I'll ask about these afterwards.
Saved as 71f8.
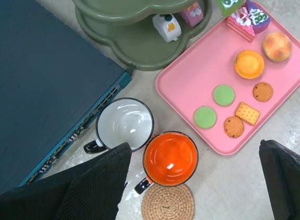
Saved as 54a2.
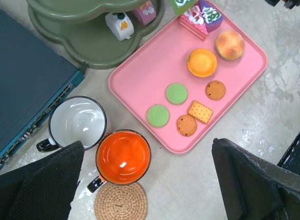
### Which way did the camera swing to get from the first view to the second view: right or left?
right

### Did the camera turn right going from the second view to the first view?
no

